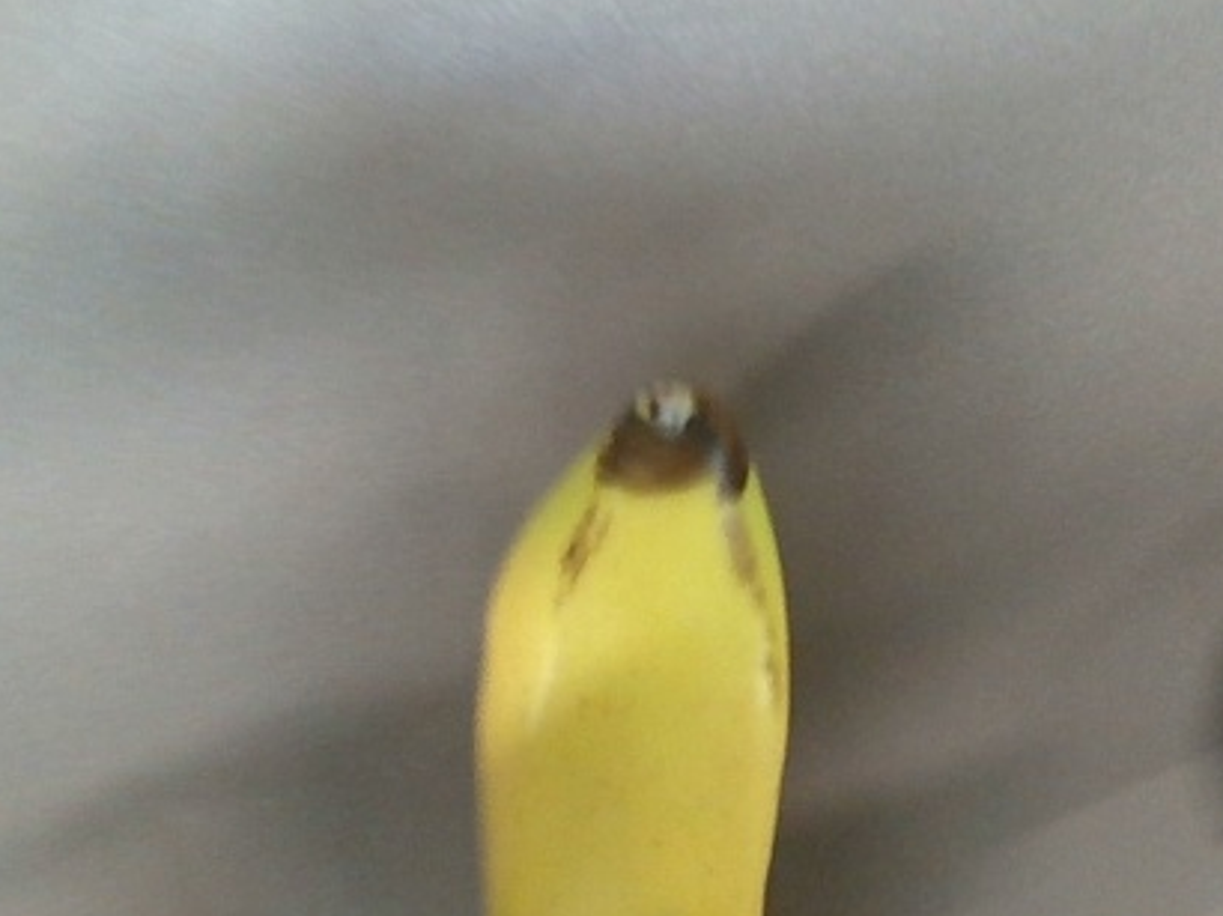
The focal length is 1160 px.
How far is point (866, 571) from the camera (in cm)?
16.4
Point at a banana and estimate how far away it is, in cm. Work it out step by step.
Location: (630, 708)
Edge pixels: (481, 829), (774, 829)
Span in the image = 774 − 481 = 293 px
True span ≈ 3.4 cm
Depth = focal length × true span / span in the image = 1160 × 3.4 / 293 = 13.5 cm
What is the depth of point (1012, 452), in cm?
15.9
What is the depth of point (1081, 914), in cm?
19.3
